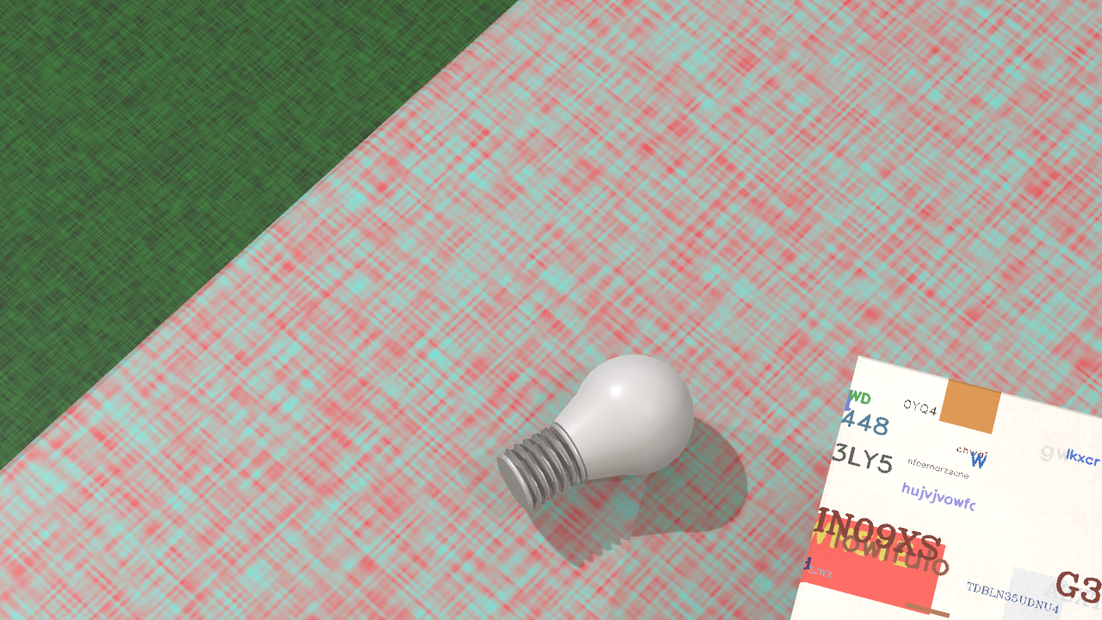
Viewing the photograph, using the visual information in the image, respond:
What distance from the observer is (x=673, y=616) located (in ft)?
2.006

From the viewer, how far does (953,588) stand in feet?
1.767

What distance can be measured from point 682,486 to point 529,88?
0.338ft

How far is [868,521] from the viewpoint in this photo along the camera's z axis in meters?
0.544

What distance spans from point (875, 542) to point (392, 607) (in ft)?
0.384

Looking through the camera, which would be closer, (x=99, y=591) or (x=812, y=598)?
(x=812, y=598)

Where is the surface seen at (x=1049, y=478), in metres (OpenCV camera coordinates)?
(0.093, 0.031, 0.549)

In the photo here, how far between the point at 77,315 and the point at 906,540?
105.0cm

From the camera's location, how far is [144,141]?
1.591 m

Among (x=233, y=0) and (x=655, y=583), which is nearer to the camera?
(x=655, y=583)

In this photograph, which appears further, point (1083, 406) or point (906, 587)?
point (1083, 406)

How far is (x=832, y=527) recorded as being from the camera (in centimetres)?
54.4

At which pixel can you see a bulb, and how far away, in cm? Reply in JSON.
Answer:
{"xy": [604, 430], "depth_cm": 60.7}

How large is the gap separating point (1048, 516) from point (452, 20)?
111.1cm

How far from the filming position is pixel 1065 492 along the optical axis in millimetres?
548

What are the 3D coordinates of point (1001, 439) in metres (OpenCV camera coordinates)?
(0.085, 0.024, 0.552)

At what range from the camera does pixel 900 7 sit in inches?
26.74

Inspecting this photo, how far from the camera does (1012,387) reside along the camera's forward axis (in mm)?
636
